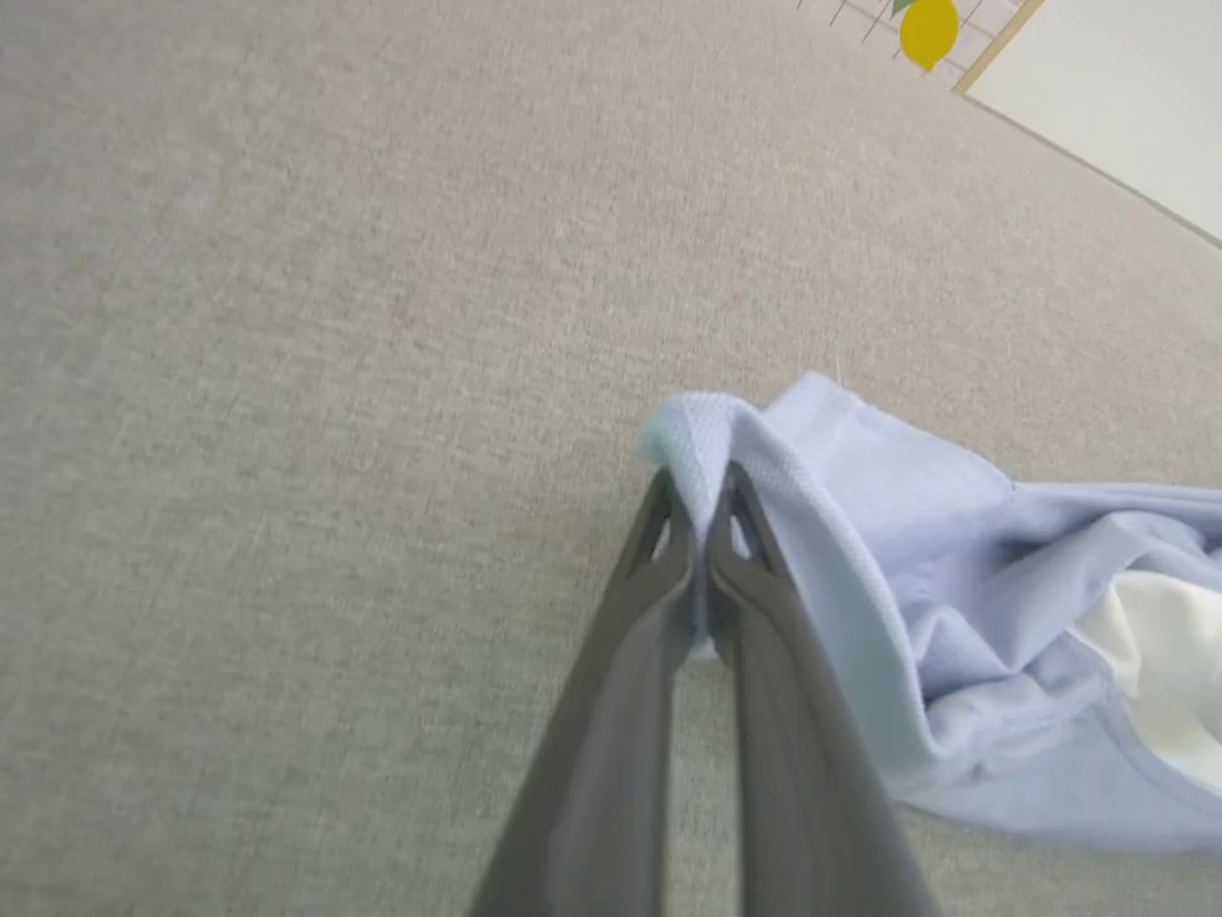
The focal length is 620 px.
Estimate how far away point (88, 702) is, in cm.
11.6
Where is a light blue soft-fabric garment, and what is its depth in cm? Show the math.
Location: (954, 562)
Endpoints: (1032, 834), (1087, 486)
Apparent span = √((1087 - 1032)² + (834 - 486)²) = 352 px
Actual span ≈ 11.4 cm
Distance = focal length × actual span / apparent span = 620 × 11.4 / 352 = 20.1 cm
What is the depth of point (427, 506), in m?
0.154
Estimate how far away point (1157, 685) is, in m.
0.191
